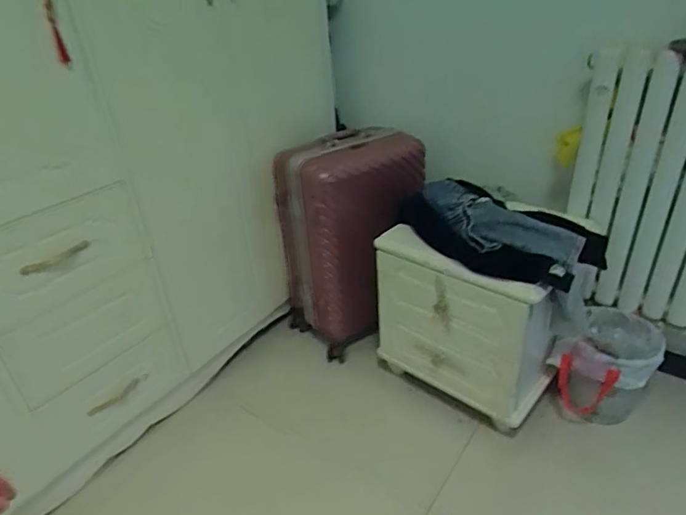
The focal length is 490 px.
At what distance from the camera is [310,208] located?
1348 mm

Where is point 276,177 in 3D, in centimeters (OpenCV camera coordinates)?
(-19.9, -24.0, 146.2)

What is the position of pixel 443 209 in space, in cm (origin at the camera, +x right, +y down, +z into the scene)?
(25.4, -12.2, 123.7)

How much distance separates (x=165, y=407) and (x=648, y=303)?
1346mm

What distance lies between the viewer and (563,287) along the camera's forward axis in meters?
1.04

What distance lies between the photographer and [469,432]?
1.31m

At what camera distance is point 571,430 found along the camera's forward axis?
129.1 centimetres

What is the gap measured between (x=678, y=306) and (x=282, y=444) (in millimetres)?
1139

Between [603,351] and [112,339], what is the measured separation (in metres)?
1.19

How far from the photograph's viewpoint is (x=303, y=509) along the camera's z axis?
130.9 centimetres

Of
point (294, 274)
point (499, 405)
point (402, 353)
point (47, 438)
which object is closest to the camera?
point (47, 438)

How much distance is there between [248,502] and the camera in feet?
4.30

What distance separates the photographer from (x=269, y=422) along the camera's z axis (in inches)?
57.52

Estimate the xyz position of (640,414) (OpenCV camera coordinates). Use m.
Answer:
(0.784, 0.414, 1.289)

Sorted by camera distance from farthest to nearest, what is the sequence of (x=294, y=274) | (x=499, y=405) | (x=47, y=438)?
(x=294, y=274) > (x=499, y=405) > (x=47, y=438)

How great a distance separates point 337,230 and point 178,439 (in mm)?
729

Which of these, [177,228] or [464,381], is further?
[177,228]

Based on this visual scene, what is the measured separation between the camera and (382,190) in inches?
51.80

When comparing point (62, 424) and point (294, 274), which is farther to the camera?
point (294, 274)

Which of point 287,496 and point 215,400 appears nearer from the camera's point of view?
point 287,496

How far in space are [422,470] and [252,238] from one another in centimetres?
86.4

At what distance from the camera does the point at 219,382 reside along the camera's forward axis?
4.888 ft

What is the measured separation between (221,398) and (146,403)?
238 millimetres
